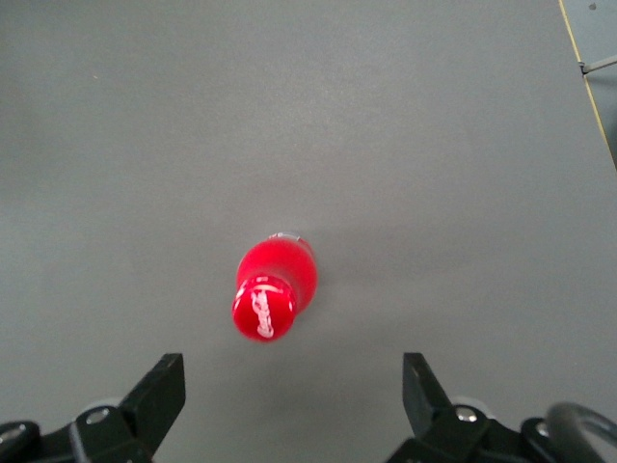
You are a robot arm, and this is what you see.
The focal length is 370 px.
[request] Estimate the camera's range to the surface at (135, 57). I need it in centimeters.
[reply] 33.0
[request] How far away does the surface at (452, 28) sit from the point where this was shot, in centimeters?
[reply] 33.9
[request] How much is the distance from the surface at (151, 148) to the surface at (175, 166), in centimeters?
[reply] 2.7
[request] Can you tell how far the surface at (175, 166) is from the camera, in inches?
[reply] 13.2
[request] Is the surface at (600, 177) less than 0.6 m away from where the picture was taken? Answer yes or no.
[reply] Yes
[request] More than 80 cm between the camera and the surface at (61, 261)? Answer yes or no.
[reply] No
